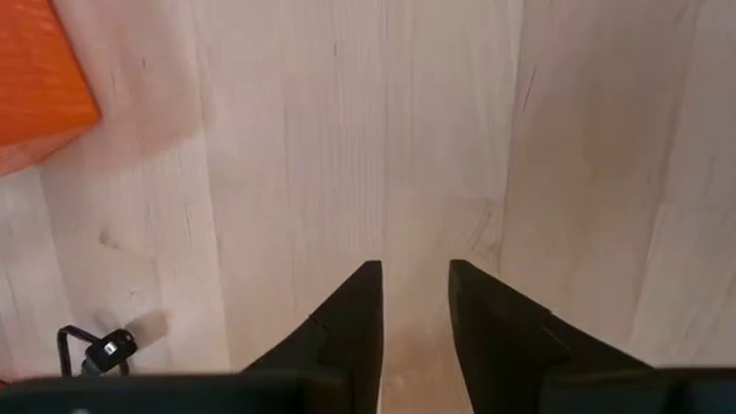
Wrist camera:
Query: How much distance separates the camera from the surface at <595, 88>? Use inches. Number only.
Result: 5.0
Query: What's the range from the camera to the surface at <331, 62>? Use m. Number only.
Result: 0.161
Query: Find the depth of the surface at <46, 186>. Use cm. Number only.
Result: 26.4
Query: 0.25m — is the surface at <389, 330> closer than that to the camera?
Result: Yes
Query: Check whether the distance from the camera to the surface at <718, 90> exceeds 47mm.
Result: Yes
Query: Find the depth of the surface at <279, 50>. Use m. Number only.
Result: 0.170
